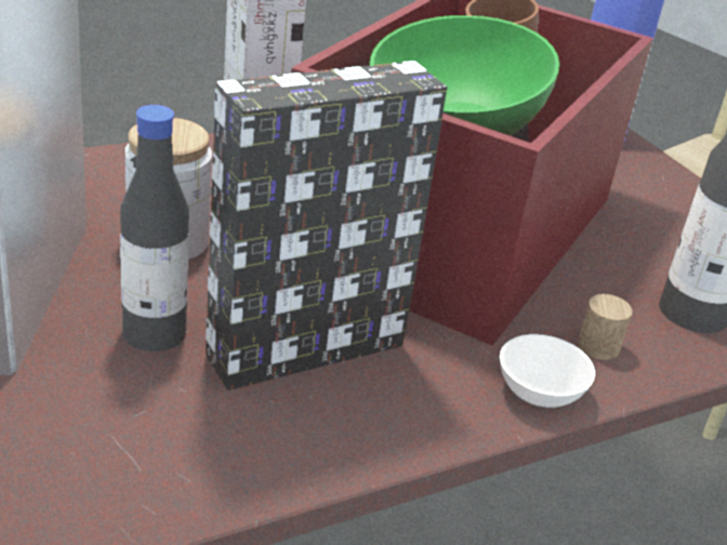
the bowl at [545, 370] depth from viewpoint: 0.996 meters
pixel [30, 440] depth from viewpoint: 0.849 meters
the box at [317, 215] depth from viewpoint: 0.865 meters
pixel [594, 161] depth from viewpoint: 1.150 meters
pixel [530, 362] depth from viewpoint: 0.997 meters
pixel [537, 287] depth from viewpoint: 1.120 meters
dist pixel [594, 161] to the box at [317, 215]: 0.420 meters
